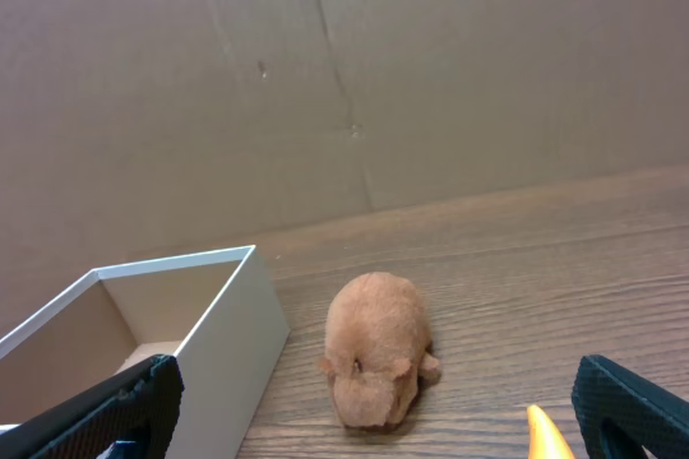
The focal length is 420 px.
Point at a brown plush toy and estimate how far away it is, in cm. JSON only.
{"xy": [377, 358], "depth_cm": 27.2}
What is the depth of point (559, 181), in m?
0.588
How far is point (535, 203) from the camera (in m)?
0.547
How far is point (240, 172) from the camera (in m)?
0.632
